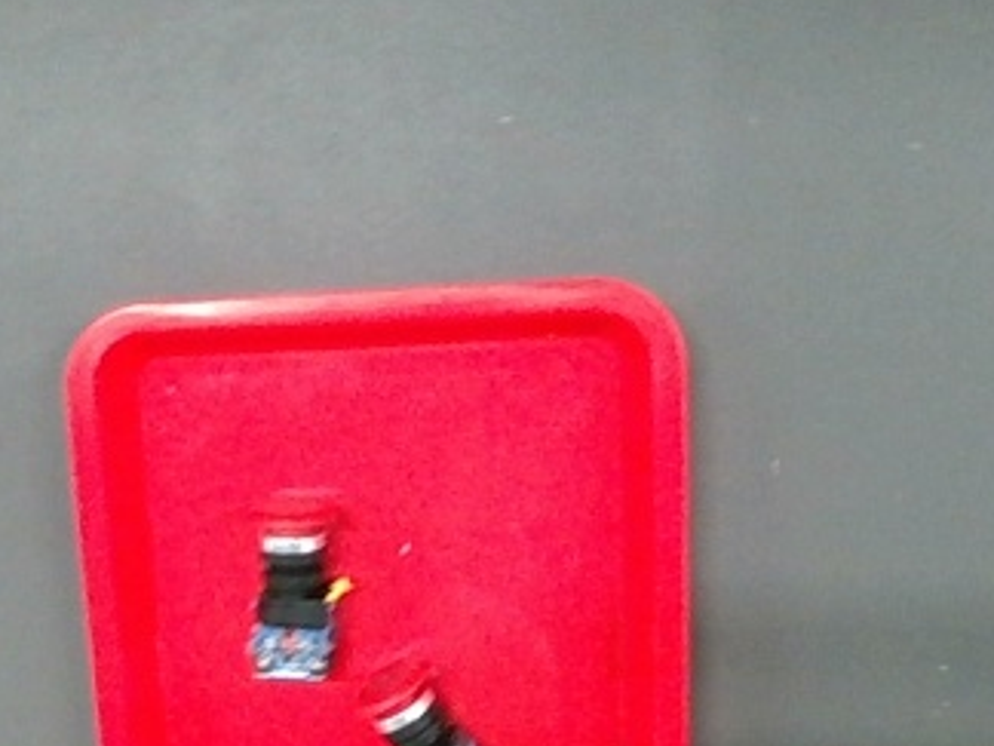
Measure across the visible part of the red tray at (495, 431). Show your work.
Real size ≈ 26.7 cm
Edge pixels: (93, 647), (685, 647)
Size in the image = 685 - 93 = 592 px
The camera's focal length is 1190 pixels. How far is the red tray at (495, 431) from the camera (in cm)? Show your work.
Distance = focal length × real size / size in the image = 1190 × 26.7 / 592 = 53.7 cm
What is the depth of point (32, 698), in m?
0.581
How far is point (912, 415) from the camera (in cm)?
50.8
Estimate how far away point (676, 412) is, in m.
0.499
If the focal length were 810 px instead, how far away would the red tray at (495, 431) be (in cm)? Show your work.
Distance = focal length × real size / size in the image = 810 × 26.7 / 592 = 36.5 cm
